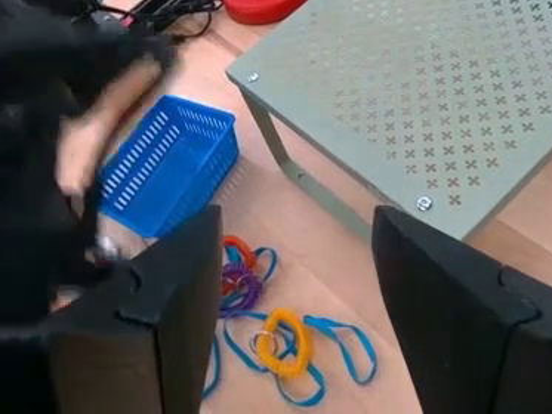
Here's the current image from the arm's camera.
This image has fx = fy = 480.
the blue basket, width
[A] 3.4 cm
[B] 16.5 cm
[C] 7.5 cm

[B] 16.5 cm

